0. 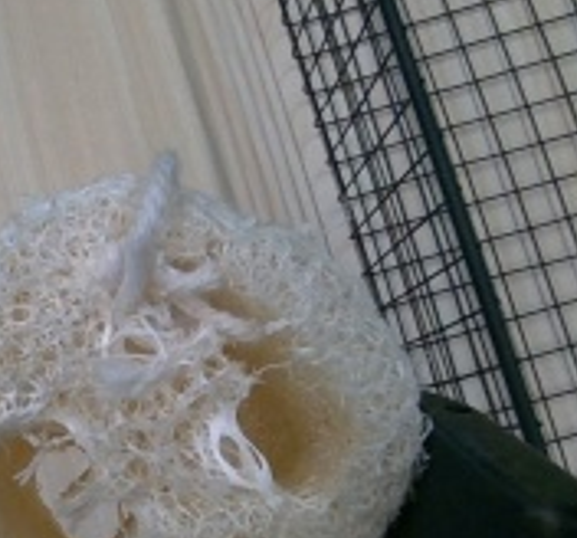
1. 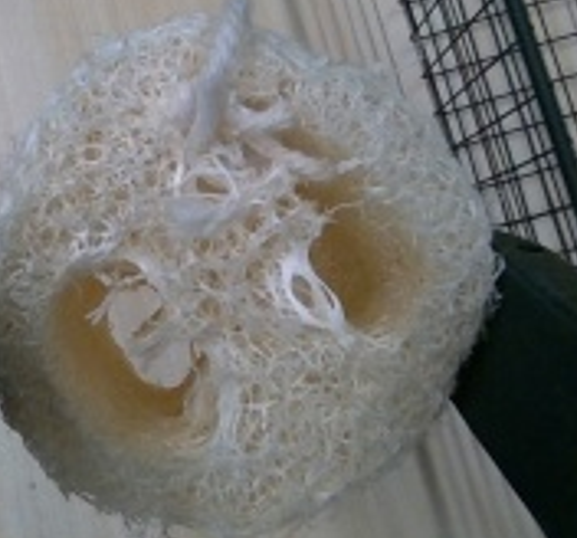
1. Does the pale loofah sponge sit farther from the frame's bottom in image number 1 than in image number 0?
Yes
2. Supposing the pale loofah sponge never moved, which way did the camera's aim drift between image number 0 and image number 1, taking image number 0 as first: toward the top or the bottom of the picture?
The bottom
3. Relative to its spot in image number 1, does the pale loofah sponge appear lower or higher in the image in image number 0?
Lower
